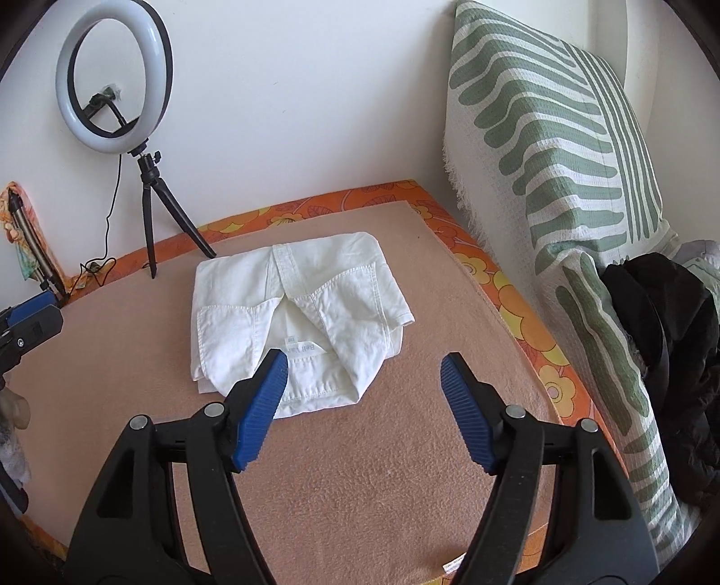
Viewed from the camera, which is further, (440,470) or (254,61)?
(254,61)

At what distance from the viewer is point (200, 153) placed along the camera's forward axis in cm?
41.3

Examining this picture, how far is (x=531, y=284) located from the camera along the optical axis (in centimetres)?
36.1

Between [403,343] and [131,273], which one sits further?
[131,273]

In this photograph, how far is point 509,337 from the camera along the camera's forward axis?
32.0 cm

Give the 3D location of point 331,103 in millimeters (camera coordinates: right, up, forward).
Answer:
(-50, 331, 426)

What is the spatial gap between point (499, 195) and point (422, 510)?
44.3 centimetres

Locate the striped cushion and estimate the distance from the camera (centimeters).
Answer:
(554, 149), 32.1 centimeters

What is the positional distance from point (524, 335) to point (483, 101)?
369mm

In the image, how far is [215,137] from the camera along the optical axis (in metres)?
0.402

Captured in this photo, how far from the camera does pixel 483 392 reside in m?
0.082

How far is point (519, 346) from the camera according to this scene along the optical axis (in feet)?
1.011

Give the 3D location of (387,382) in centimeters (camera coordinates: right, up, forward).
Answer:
(3.1, -10.7, 29.6)

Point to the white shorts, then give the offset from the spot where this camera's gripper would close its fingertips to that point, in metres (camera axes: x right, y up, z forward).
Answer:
(297,311), offset (-0.077, 0.006, 0.206)

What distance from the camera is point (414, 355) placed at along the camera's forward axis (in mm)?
317

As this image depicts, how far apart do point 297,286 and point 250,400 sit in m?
0.280

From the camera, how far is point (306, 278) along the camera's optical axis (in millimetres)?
362

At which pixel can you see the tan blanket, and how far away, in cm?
(405, 450), 24.4 cm

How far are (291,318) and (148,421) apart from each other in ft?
0.881

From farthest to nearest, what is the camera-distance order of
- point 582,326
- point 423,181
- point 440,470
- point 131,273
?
1. point 423,181
2. point 131,273
3. point 582,326
4. point 440,470
